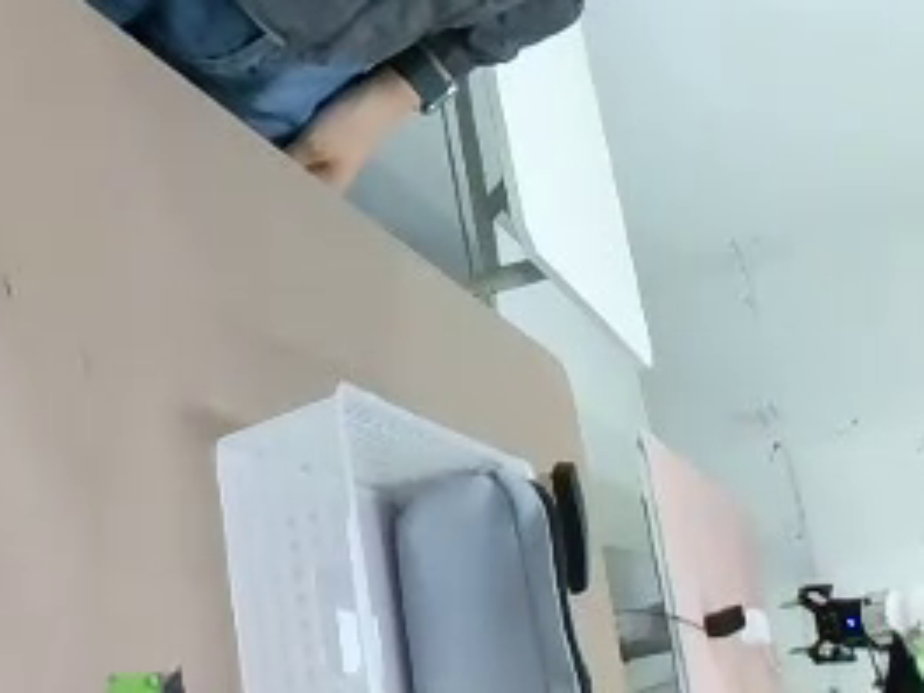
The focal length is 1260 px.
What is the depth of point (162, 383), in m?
0.575
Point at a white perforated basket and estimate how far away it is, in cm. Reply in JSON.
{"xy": [313, 481], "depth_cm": 57.2}
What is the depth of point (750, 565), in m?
2.863
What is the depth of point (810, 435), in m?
3.718
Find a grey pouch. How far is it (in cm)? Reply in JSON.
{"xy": [491, 551], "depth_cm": 72.1}
